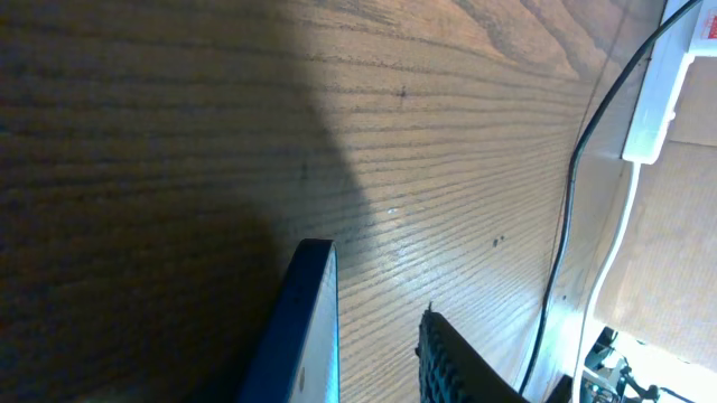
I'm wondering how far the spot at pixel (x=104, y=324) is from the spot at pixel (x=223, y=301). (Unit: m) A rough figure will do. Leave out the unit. 0.02
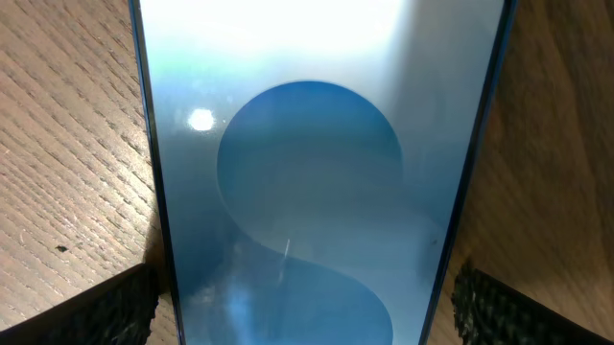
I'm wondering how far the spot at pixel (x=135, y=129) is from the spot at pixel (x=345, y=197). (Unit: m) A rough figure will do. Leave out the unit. 0.06
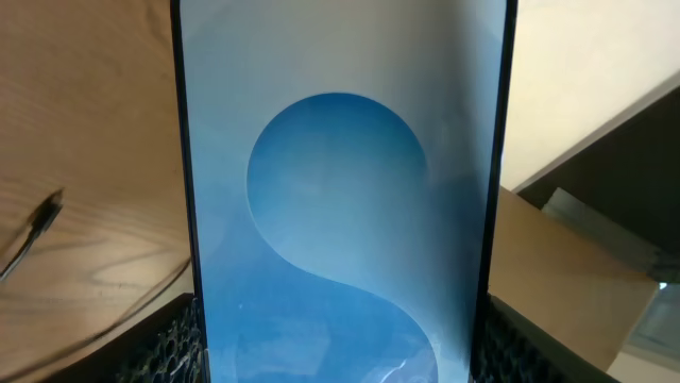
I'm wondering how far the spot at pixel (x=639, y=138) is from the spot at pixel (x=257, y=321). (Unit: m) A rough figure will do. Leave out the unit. 0.72
